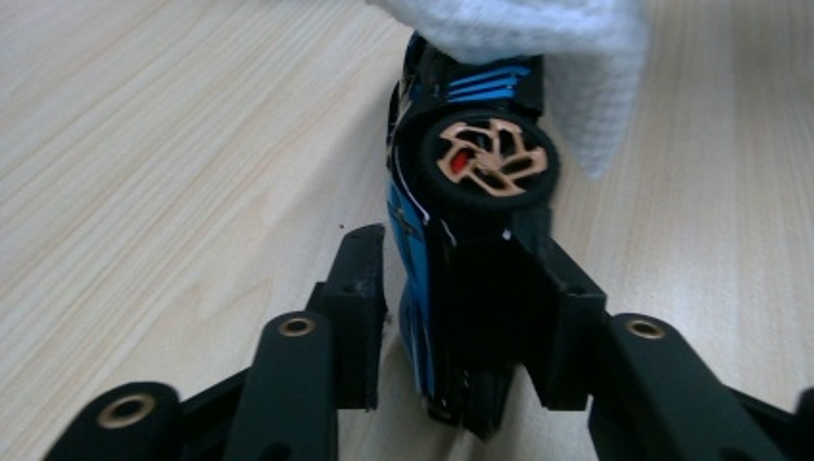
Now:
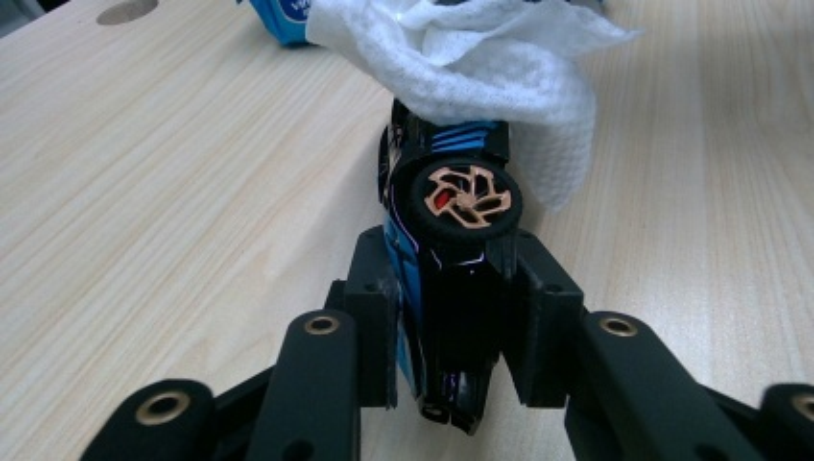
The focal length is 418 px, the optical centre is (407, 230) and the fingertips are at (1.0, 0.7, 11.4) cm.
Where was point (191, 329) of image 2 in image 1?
[182, 274]
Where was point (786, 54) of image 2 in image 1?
out of view
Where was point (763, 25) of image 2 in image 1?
out of view
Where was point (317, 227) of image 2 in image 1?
[319, 172]
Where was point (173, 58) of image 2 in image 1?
out of view
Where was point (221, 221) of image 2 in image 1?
[216, 164]
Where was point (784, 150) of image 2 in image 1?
out of view
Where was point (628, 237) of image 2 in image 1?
[652, 188]
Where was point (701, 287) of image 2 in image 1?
[729, 243]
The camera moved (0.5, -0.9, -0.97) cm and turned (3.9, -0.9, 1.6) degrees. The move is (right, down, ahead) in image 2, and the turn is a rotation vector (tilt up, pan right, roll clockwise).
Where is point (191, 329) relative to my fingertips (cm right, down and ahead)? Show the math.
Same point in image 1: (182, 274)
Lens distortion: small
With the camera's turn undone = (182, 274) rotated by (-3.9, 0.9, -1.6) degrees = (190, 309)
Shift in y = 309 - 329 = -20 px
Pixels from centre = 309 - 230 = 79 px
Depth = (focal length * move down - pixels from centre * move ahead) / shift = (418 * (-0.9) - 79 * (-0.97)) / (-20) = (-376.2 - (-76.63)) / (-20) = -299.57 / (-20) = 15.0 cm
Right of the camera = (x - centre x) * depth / focal length = (191 - 407) * 15.0 / 418 = -7.8 cm
Down from the camera = (y - centre y) * depth / focal length = (329 - 230) * 15.0 / 418 = 3.6 cm
Offset = (right, down, depth) - fingertips = (-7.8, 3.6, 15.0) - (1.0, 0.7, 11.4) = (-8.8, 2.9, 3.6) cm
If I closed now, would that point be between the fingertips? no
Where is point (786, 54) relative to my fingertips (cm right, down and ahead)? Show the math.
Same point in image 1: out of view, so can't triangulate
Estimated depth ~ 20.1 cm
Right of the camera ~ 18.4 cm
Down from the camera ~ -8.5 cm
Offset = (right, down, depth) - fingertips = (18.4, -8.5, 20.1) - (1.0, 0.7, 11.4) = (17.4, -9.2, 8.7) cm
If I closed now, would that point be between the fingertips? no
